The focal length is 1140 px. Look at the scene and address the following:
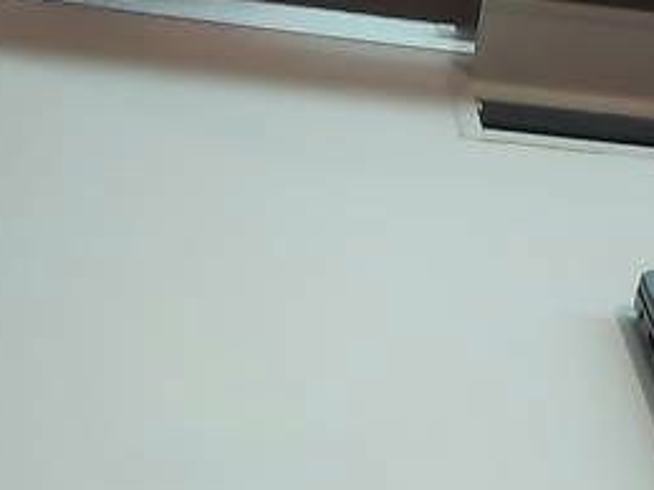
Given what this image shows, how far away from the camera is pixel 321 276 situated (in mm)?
494

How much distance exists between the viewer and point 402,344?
452 millimetres

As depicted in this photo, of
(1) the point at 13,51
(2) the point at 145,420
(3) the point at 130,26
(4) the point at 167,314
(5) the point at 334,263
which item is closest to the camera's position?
(2) the point at 145,420

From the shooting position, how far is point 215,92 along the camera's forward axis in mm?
674

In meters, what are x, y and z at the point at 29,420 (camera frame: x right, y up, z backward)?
(-0.100, -0.059, -0.385)

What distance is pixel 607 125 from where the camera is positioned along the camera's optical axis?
2.302 ft

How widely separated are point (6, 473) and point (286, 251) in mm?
184

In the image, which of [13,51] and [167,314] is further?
[13,51]

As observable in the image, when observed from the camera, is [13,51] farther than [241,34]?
No

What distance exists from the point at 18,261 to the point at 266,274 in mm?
102

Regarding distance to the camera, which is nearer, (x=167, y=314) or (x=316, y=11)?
(x=167, y=314)

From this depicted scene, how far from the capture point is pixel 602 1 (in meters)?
0.755

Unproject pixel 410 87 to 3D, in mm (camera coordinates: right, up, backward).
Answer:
(52, 99, -721)

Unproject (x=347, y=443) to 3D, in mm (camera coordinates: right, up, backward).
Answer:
(7, -68, -391)

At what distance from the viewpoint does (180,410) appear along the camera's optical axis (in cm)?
39.8

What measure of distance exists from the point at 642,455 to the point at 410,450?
8.5 centimetres

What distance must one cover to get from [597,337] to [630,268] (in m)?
0.071

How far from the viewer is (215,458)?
377mm

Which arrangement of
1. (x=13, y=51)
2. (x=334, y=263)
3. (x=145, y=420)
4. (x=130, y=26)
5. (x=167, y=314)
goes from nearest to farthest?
(x=145, y=420) < (x=167, y=314) < (x=334, y=263) < (x=13, y=51) < (x=130, y=26)

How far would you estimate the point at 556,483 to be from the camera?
382 mm

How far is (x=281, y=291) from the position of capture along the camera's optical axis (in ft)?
1.572

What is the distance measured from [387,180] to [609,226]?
0.376ft

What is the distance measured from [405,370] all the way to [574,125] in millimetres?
311
